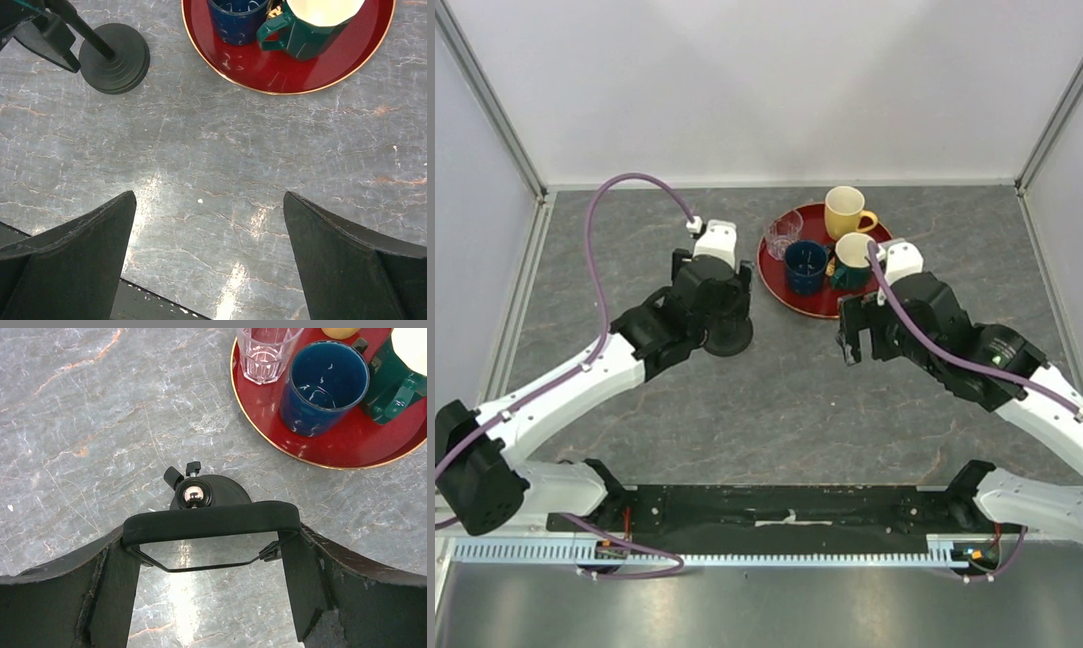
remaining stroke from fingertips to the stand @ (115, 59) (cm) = 29
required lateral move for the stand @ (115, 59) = left
